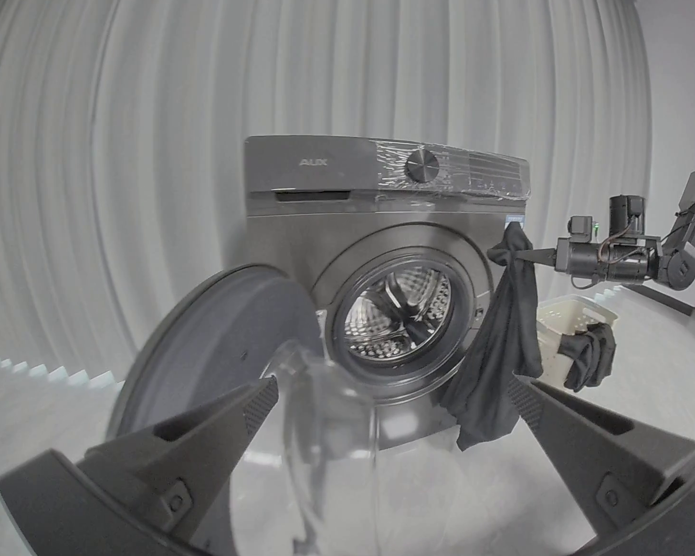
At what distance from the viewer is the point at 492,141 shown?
795mm

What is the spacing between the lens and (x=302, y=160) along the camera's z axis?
366 mm

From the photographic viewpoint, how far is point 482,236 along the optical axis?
1.576ft

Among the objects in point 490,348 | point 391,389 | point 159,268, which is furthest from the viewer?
point 159,268

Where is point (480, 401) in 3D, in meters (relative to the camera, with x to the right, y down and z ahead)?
(0.269, 0.268, 0.448)

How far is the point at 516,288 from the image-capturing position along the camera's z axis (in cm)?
36.3

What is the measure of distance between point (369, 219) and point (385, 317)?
0.536 metres

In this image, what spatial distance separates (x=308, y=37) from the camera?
629 mm

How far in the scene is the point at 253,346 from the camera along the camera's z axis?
0.195 metres

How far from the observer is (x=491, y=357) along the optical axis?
416mm

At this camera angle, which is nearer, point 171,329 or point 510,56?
point 171,329

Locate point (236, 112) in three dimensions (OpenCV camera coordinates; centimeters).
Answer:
(-38.4, -52.9, 69.0)

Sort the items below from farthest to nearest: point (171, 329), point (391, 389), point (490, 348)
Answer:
point (391, 389), point (490, 348), point (171, 329)

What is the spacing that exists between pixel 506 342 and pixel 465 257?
0.202 metres

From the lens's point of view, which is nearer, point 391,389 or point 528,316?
point 528,316

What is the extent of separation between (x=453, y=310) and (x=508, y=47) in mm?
1156

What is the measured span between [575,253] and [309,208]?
0.431 m

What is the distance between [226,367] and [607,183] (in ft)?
6.562

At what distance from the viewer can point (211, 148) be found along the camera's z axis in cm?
67.5

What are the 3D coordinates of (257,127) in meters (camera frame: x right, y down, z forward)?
(-0.310, -0.484, 0.717)

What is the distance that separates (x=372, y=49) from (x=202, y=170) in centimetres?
74.0

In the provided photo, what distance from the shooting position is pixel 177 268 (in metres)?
0.762

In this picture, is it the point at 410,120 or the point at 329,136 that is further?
the point at 410,120
